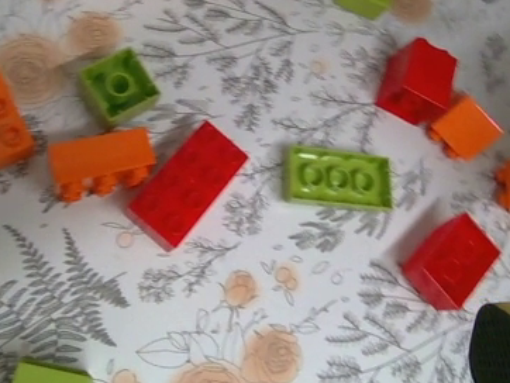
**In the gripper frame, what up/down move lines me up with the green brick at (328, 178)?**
Down by 8.9 cm.

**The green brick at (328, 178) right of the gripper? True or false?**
True.

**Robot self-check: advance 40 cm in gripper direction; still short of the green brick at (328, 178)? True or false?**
False.

